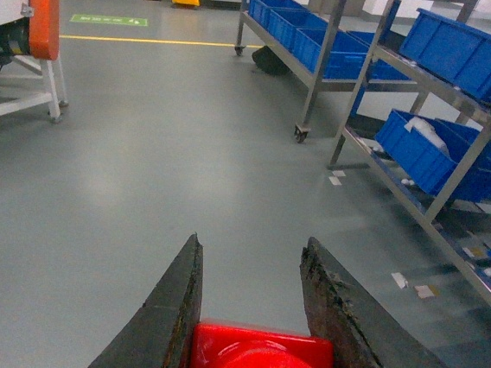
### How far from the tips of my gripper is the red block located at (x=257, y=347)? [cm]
3.1cm

